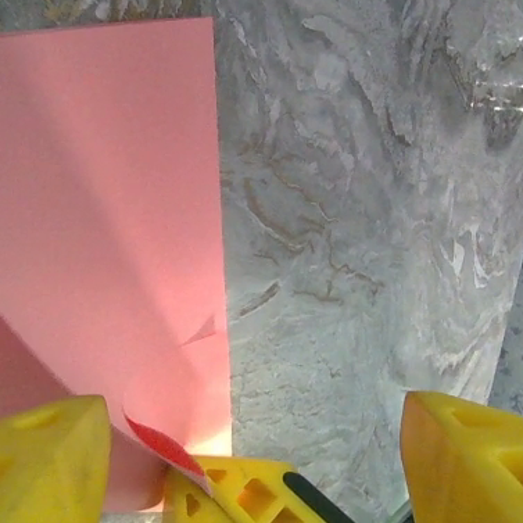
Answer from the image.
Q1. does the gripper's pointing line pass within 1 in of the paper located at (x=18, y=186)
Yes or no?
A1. no

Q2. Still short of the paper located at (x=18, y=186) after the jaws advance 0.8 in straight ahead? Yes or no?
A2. yes

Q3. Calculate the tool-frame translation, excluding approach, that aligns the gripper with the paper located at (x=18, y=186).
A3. 2.1 in to the left and 1.0 in up

